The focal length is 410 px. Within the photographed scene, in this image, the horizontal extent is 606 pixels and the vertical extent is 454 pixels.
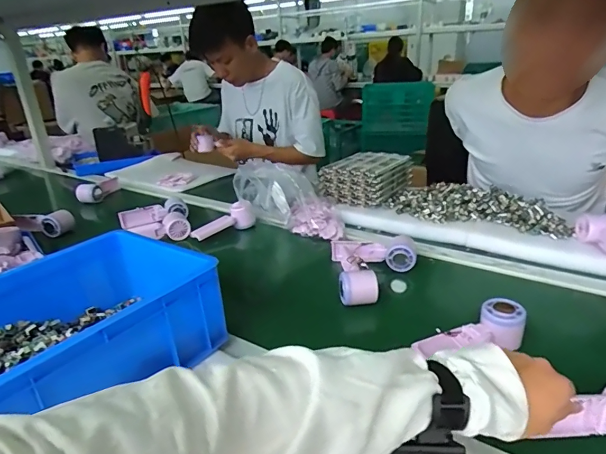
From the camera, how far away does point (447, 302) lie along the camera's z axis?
1.128 meters

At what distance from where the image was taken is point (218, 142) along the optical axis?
4.552 feet

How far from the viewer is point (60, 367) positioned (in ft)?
1.330

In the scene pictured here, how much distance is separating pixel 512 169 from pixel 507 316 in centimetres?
53.1

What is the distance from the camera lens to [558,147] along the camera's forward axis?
0.891 meters

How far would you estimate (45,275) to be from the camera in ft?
1.970

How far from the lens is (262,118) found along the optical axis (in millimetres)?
1490

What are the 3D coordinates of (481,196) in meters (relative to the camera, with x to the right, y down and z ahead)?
(0.395, -0.067, 0.913)

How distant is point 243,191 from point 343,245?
1.076 ft

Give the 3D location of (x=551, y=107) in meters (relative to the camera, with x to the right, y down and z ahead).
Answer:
(0.495, -0.238, 0.826)

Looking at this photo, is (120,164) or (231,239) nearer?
(231,239)

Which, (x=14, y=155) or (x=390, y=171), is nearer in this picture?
(x=390, y=171)

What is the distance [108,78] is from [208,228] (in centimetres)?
136.1

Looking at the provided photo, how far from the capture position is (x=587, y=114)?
82.5 centimetres

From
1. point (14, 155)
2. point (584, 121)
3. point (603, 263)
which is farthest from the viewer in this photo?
point (14, 155)

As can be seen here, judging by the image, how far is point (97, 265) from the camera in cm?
63.4

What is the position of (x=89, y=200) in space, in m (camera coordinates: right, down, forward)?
(-0.611, -0.077, 1.186)

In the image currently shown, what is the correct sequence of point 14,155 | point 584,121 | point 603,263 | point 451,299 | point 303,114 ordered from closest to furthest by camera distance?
point 603,263, point 584,121, point 451,299, point 303,114, point 14,155

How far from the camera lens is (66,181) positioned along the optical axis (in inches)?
57.55

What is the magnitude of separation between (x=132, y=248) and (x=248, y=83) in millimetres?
900

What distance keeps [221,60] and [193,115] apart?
144.7 cm

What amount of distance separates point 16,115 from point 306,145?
6.321ft
